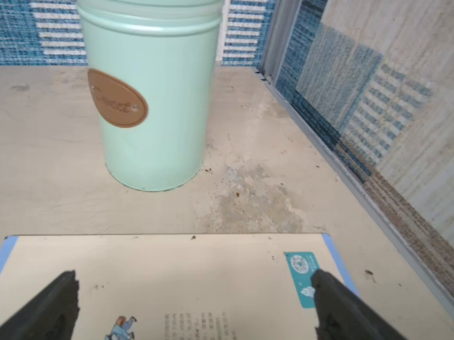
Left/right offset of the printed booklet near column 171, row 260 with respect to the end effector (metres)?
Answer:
0.019 metres to the left
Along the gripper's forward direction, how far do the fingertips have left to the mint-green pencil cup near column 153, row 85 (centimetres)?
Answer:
10.6 centimetres
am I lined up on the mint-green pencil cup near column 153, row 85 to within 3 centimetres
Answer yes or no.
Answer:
no
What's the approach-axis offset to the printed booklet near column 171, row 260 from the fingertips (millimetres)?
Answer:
67 millimetres
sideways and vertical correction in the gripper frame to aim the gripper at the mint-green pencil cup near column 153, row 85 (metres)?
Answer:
0.030 metres to the left; 0.050 metres up
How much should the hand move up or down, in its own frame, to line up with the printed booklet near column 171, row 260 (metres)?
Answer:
0.065 metres down
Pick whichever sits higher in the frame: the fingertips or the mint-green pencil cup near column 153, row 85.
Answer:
the mint-green pencil cup near column 153, row 85
